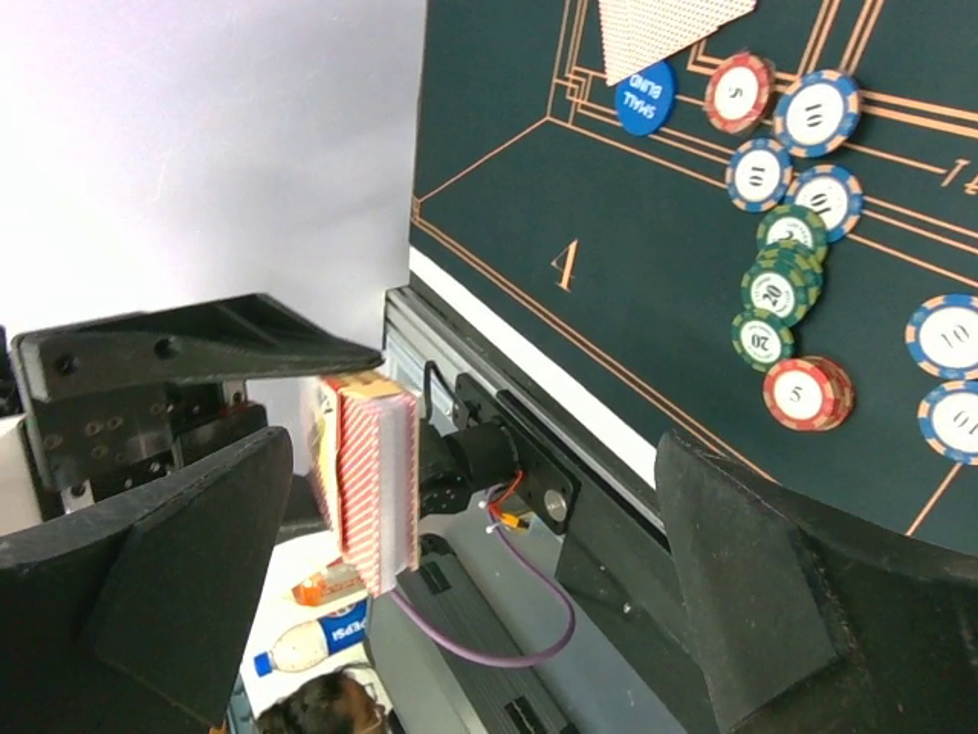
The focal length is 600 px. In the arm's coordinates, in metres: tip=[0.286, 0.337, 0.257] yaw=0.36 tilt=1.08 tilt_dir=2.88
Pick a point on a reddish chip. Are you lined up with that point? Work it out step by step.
Reddish chip: at (738, 98)
Going straight down, the gripper lands at: (924, 312)
Error right in the picture ≈ -0.110 m
Error up in the picture ≈ 0.099 m
Picture right, in the arm's axes = (cos(yaw), sin(yaw)) = (cos(0.36), sin(0.36)) = (0.936, 0.352)
Picture up, in the arm's axes = (-sin(yaw), cos(yaw)) = (-0.352, 0.936)
Move = error right * picture right + error up * picture up = -0.110 * (0.936, 0.352) + 0.099 * (-0.352, 0.936) = (-0.138, 0.054) m
Goal = tip + move = (0.286, 0.337) + (-0.138, 0.054) = (0.148, 0.391) m
Length of the move = sqrt((-0.138)^2 + 0.054^2) = 0.148 m
Lined up (within 0.02 m)? 0.148 >= 0.02, so no
